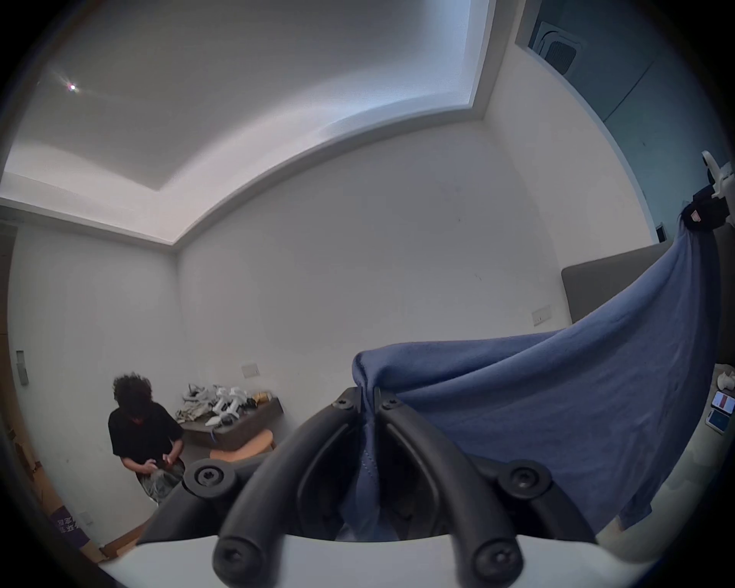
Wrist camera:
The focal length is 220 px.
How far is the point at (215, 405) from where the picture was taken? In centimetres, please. 121.3 cm.
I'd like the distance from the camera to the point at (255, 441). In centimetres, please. 101.2 cm.
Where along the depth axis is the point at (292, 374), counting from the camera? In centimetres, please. 145.4 cm.
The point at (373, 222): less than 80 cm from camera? No.
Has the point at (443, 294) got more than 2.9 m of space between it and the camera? No.
